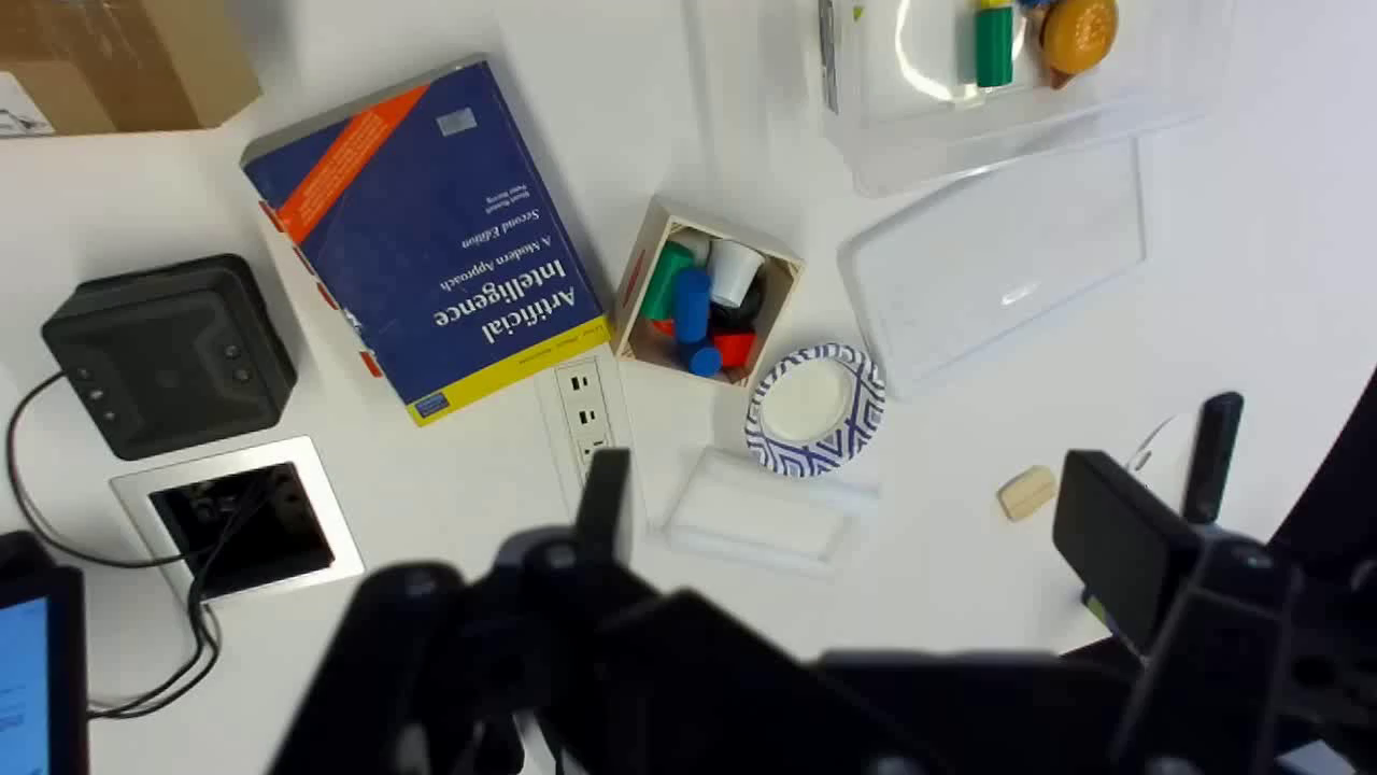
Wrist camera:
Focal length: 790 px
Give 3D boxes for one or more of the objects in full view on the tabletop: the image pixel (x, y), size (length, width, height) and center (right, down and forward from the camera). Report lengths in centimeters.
- black square device: [189, 353], [13.2, 12.4, 6.7], [-38.0, -3.0, 60.3] cm
- cardboard box: [636, 337], [14.6, 14.0, 6.5], [0.7, -8.3, 69.6] cm

